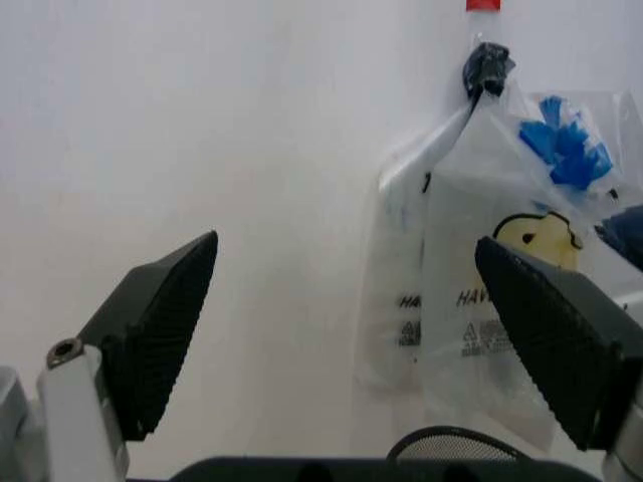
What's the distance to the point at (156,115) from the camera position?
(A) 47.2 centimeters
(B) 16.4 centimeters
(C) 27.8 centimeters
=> A
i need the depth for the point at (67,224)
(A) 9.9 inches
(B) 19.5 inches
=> B
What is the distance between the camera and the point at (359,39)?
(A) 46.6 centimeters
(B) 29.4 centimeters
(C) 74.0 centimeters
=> A
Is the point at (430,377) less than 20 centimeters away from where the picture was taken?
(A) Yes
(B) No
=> B
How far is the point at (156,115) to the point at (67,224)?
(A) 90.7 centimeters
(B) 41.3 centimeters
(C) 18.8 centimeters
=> C
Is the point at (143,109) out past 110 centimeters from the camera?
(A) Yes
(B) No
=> B
